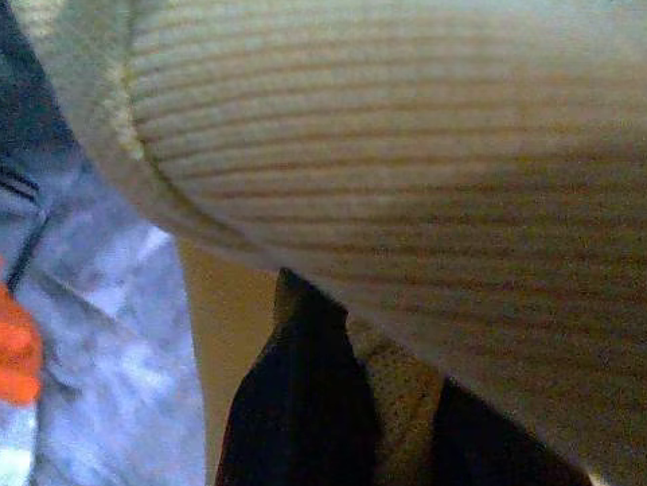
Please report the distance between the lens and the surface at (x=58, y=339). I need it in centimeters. 104 cm
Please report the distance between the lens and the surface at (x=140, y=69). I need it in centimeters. 6 cm
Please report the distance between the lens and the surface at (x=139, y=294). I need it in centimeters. 101 cm
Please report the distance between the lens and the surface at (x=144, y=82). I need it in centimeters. 6 cm
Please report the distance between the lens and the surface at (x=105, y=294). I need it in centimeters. 104 cm
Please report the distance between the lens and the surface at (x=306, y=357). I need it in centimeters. 6 cm
